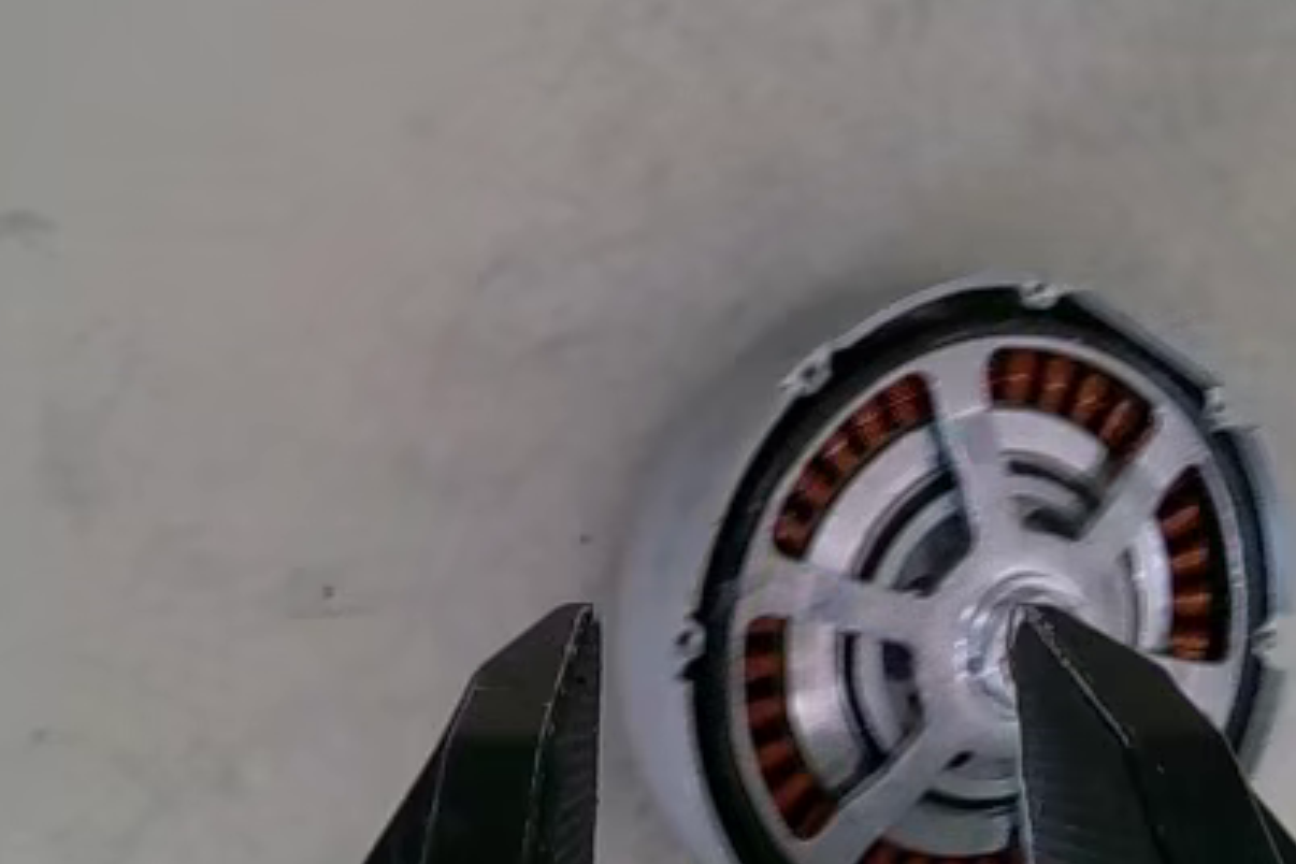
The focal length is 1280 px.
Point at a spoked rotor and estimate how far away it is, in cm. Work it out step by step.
Pixel: (907, 604)
Endpoints: (683, 844), (1204, 377)
Size in the image = √((1204 − 683)² + (844 − 377)²) = 700 px
Real size ≈ 9.7 cm
Depth = focal length × real size / size in the image = 1280 × 9.7 / 700 = 17.7 cm
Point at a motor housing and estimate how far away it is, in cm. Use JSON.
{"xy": [668, 659], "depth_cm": 16.3}
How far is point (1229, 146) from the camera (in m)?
0.227
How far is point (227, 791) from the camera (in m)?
0.164
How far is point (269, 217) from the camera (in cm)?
16.4
